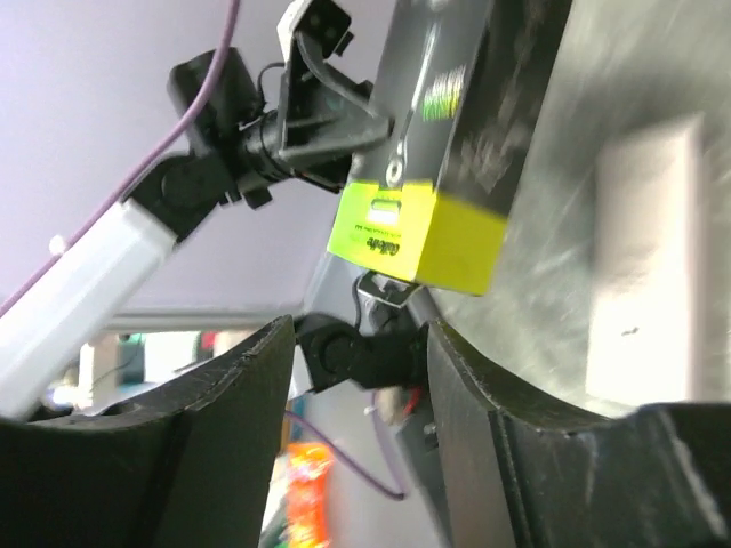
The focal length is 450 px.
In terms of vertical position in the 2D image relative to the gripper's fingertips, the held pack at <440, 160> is further up.
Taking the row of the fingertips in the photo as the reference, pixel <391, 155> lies above it.
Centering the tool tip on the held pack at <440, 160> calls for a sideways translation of 3.8cm right.
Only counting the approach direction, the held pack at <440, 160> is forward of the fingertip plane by 11.0cm.
